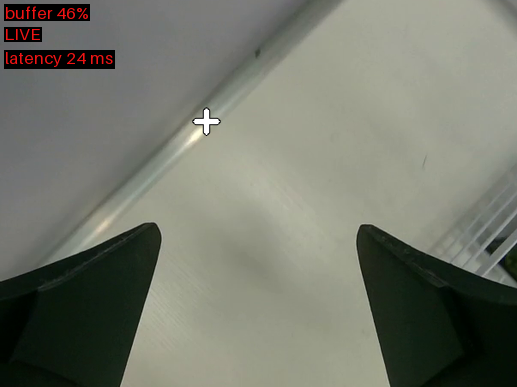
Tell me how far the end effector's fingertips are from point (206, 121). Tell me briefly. Looks like 25.4cm.
